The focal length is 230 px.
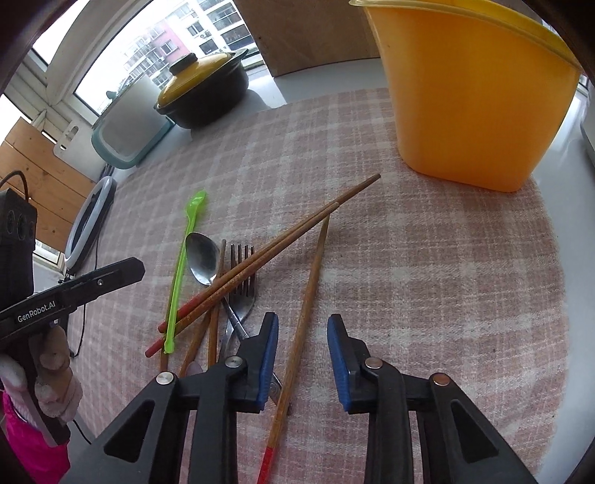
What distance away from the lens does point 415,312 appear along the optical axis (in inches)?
4.98

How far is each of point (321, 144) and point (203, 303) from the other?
17.6 centimetres

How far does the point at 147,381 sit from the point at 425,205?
12.12 inches

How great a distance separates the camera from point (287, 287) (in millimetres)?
162

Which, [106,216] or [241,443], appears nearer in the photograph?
[241,443]

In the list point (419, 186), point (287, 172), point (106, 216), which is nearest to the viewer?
point (419, 186)

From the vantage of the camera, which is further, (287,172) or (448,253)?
(287,172)

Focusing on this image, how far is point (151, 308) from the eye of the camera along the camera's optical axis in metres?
0.206

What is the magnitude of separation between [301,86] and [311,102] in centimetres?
6.4

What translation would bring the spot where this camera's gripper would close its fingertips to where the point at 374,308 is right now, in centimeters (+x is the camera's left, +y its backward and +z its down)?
(-4.6, -0.7, -0.5)

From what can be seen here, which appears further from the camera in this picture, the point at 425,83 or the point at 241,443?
the point at 241,443

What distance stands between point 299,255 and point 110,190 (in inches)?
19.01

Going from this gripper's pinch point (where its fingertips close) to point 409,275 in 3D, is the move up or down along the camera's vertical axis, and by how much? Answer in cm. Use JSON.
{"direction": "up", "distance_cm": 2.5}

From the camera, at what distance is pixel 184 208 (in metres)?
0.238

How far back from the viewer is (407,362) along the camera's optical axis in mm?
117

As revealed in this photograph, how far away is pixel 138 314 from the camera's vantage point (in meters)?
0.211

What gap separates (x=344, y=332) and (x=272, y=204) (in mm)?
130

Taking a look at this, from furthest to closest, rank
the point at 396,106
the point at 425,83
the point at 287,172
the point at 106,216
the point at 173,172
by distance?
the point at 106,216
the point at 173,172
the point at 287,172
the point at 396,106
the point at 425,83

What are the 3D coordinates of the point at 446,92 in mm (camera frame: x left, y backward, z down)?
(-76, -76, -85)

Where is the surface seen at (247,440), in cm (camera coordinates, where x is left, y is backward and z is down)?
(3.9, -12.8, 13.8)

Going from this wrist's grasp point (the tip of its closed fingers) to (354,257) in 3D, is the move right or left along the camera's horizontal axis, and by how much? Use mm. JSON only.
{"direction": "right", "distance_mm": 36}

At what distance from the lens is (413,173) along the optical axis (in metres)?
0.158

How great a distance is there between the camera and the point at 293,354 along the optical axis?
14.1cm

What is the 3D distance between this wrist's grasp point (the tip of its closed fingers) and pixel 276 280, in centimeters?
4.6

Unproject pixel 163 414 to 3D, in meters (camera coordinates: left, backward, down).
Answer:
(0.041, -0.048, 0.047)

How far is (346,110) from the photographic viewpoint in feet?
0.680

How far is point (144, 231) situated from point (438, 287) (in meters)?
0.332
